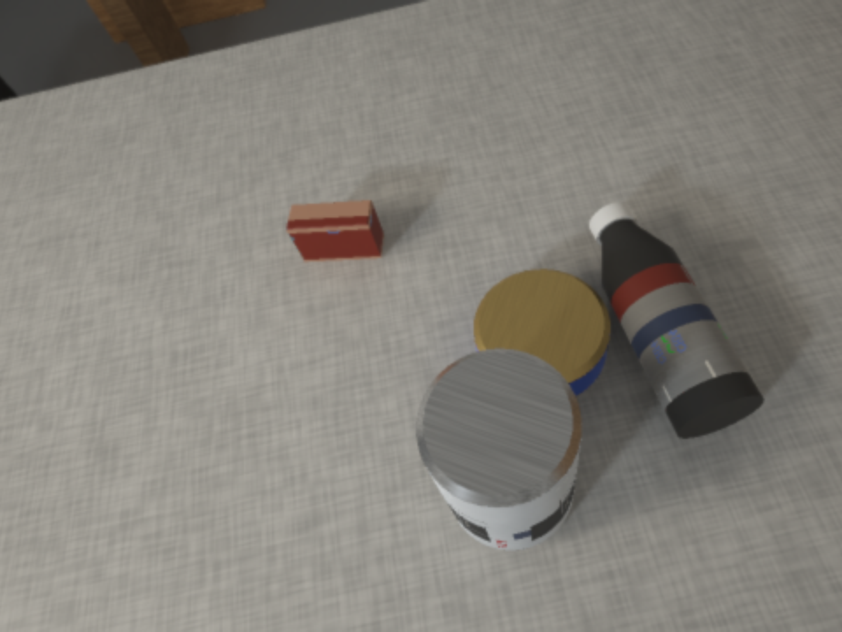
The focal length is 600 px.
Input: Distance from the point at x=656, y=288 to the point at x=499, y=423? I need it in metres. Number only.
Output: 0.150
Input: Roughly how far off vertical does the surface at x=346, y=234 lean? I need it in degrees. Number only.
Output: 2
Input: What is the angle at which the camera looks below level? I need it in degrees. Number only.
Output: 57
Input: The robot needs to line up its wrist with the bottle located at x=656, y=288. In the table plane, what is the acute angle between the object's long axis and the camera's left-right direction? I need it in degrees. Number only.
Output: 76
